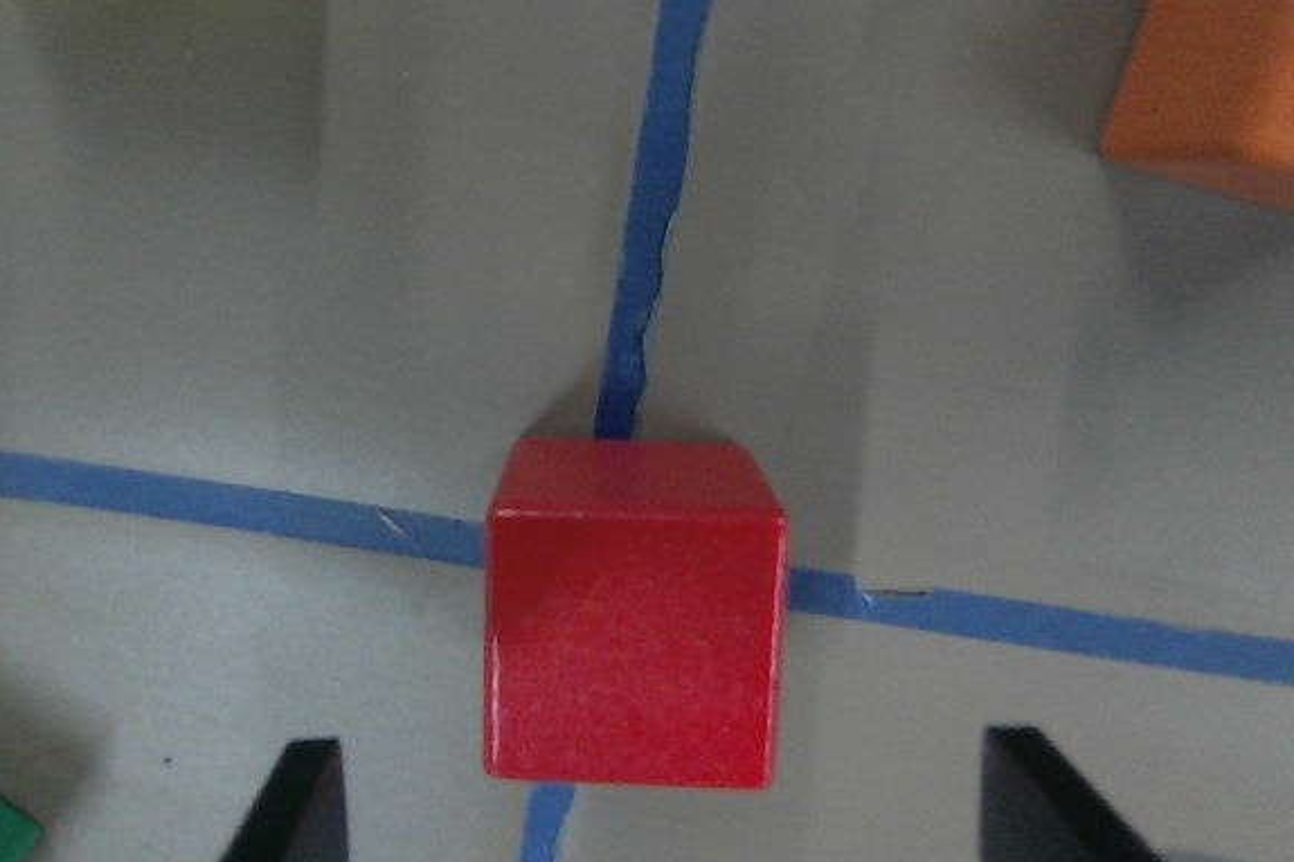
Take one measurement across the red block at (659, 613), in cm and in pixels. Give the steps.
Actual size ≈ 4.8 cm
Edge pixels: (486, 609), (780, 617)
Size in pixels = sqrt((780 - 486)^2 + (617 - 609)^2) = 294 px
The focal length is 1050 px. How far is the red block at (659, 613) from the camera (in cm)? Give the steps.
Distance from the camera = focal length * actual size / size in pixels = 1050 * 4.8 / 294 = 17.1 cm
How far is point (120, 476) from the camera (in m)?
0.221
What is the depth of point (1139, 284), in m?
0.207
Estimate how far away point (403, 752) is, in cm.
23.2
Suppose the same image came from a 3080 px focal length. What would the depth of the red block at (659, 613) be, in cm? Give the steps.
Distance from the camera = focal length * actual size / size in pixels = 3080 * 4.8 / 294 = 50.3 cm
